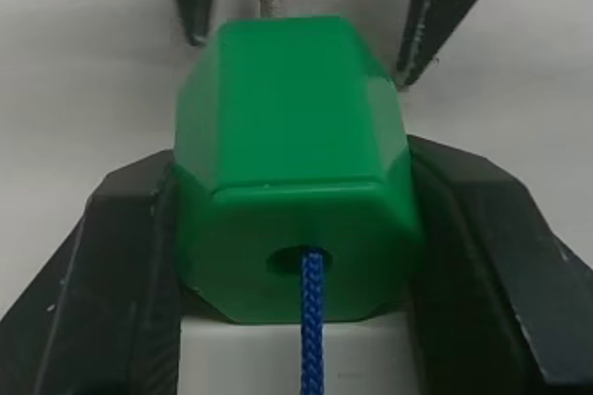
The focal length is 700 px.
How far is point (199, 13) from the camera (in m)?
0.117
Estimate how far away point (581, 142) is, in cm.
11.0
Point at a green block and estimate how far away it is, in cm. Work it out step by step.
Pixel: (294, 146)
Opposite edges: (178, 174), (412, 165)
Apparent size = sqrt((412 - 178)^2 + (174 - 165)^2) = 234 px
True size ≈ 2.8 cm
Depth = focal length * true size / apparent size = 700 * 2.8 / 234 = 8.4 cm
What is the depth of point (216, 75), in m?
0.089
